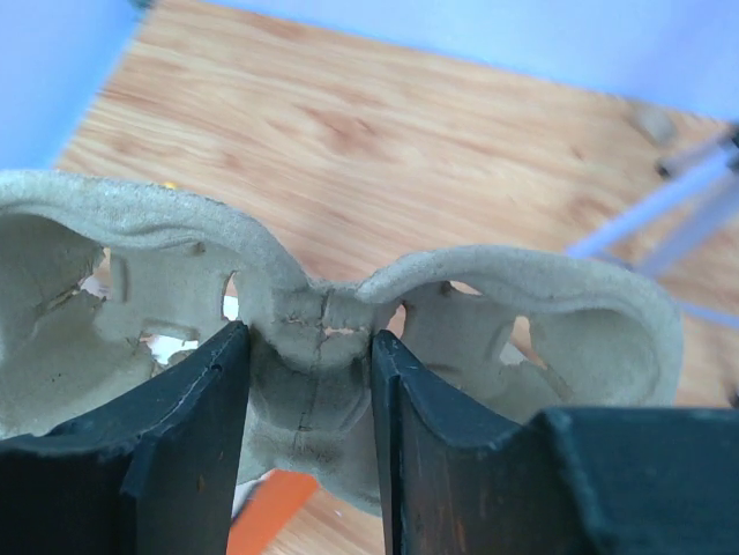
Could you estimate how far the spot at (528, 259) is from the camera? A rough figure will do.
Somewhere near 5 in.
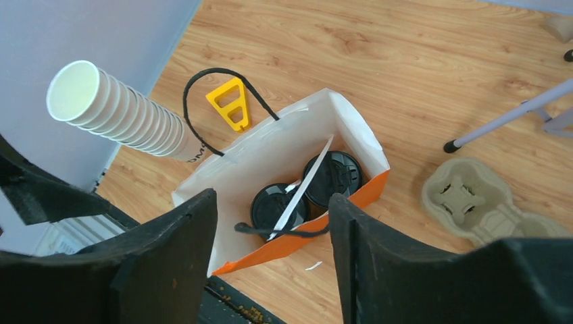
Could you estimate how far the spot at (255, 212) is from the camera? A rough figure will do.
Somewhere near 17 in.
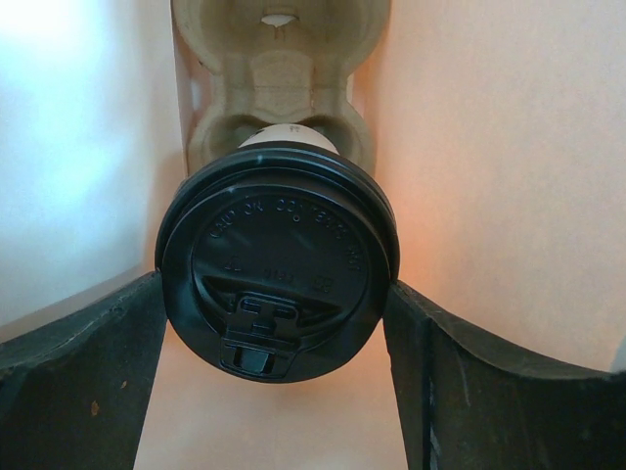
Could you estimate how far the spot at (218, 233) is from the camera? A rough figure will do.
Somewhere near 5 in.
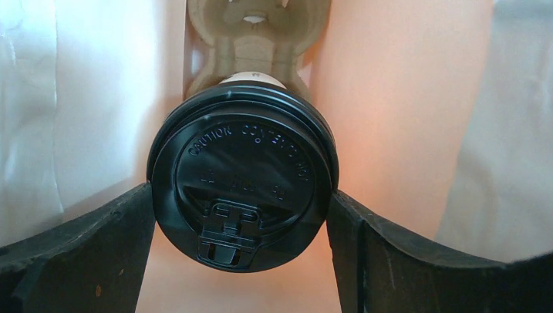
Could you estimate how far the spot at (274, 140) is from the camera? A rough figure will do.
Somewhere near 5 in.
